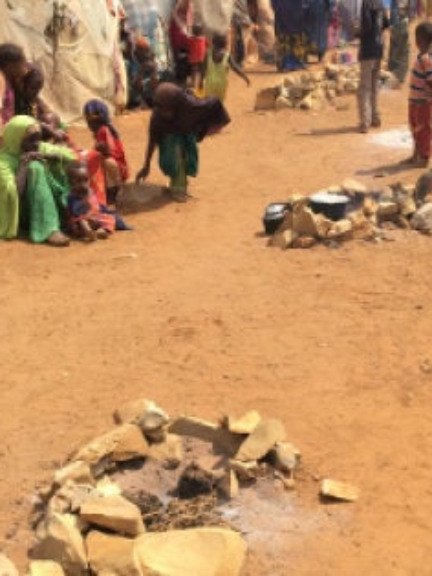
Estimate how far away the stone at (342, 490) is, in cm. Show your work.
Opposite edges: (319, 487), (359, 495)
True size ~ 16.1 cm
Size in the image = sqrt((359 - 319)**2 + (495 - 487)**2) = 41 px
Focal length ~ 930 px
Distance = focal length * true size / size in the image = 930 * 16.1 / 41 = 365.2 cm
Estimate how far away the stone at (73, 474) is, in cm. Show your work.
Opposite edges: (52, 479), (93, 475)
True size ~ 15.9 cm
Size in the image = sqrt((93 - 52)**2 + (479 - 475)**2) = 41 px
Distance = focal length * true size / size in the image = 930 * 15.9 / 41 = 360.7 cm
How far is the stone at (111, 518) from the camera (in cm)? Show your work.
Opposite edges: (78, 507), (145, 528)
True size ~ 24.3 cm
Size in the image = sqrt((145 - 78)**2 + (528 - 507)**2) = 70 px
Distance = focal length * true size / size in the image = 930 * 24.3 / 70 = 322.8 cm
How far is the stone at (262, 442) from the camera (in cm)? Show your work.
Opposite edges: (236, 459), (282, 422)
True size ~ 24.1 cm
Size in the image = sqrt((282 - 236)**2 + (459 - 422)**2) = 59 px
Distance = focal length * true size / size in the image = 930 * 24.1 / 59 = 379.9 cm
